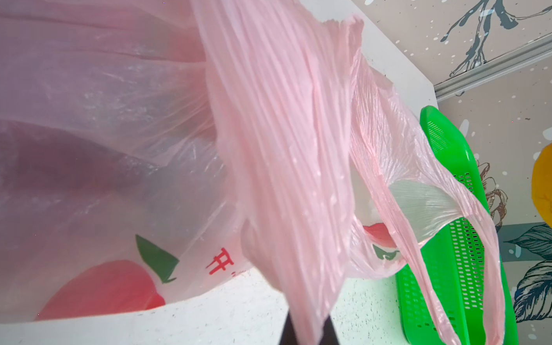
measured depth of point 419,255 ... 17.4 cm
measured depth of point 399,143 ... 21.0 cm
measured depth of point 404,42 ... 65.8 cm
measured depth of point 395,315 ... 37.9 cm
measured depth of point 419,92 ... 68.5 cm
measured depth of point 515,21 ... 57.5 cm
